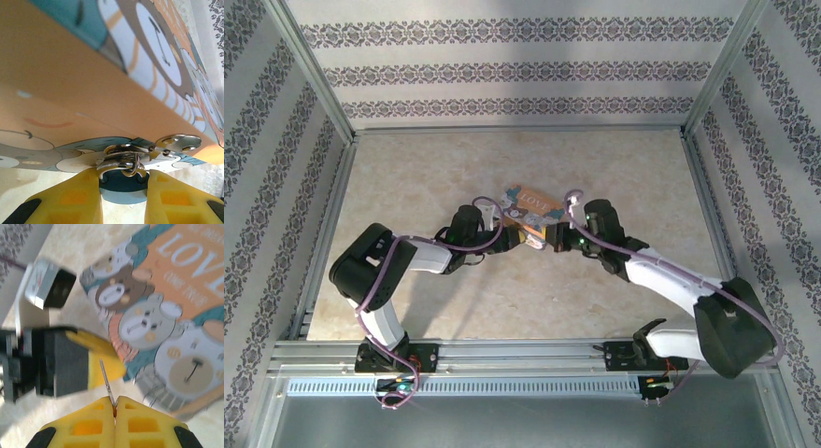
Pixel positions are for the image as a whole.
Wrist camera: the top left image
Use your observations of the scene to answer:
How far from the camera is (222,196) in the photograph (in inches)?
17.86

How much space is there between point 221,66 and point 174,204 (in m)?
0.63

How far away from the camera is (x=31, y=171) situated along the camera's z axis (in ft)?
0.37

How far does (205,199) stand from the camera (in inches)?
2.44

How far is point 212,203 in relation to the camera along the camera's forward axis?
0.06 metres

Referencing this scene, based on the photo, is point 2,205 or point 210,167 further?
point 210,167

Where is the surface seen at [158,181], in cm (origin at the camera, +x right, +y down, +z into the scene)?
(2.0, 3.0, 7.8)

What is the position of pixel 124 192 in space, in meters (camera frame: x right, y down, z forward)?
(0.006, 0.037, 0.084)

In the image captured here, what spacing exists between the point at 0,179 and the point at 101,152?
0.06 metres

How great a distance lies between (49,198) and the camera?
66 millimetres

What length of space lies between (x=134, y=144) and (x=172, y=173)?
8.14 inches

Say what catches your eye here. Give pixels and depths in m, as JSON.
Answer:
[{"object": "padlock", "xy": [122, 187], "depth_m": 0.084}]

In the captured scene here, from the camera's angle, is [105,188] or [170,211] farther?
[105,188]

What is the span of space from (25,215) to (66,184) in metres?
0.02

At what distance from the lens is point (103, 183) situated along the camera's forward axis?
3.20 inches

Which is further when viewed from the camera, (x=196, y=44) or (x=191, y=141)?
(x=196, y=44)

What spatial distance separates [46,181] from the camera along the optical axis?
4.67 inches

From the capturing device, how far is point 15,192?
10.4cm
